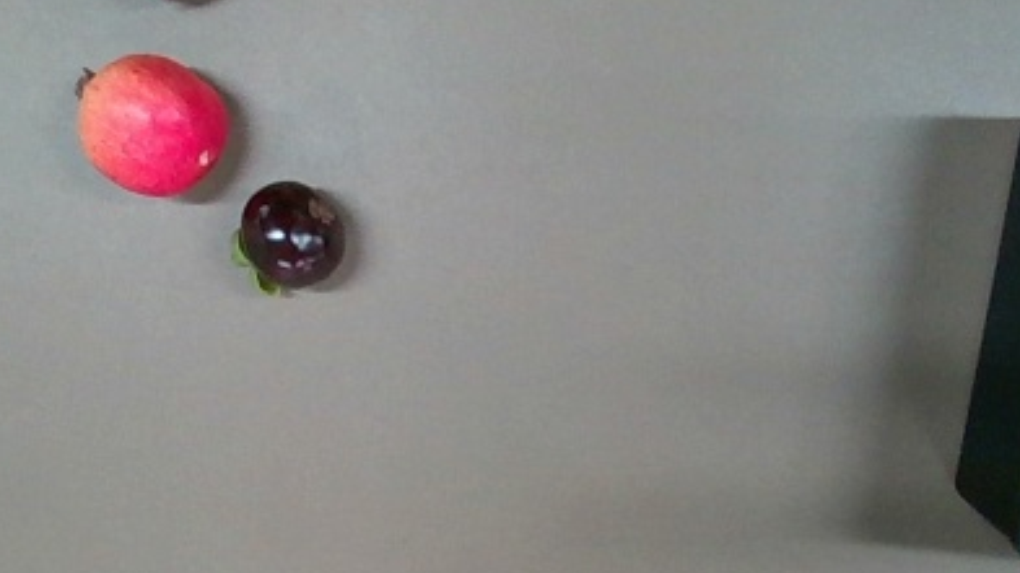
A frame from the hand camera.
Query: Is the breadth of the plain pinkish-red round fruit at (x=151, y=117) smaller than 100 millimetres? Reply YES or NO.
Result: YES
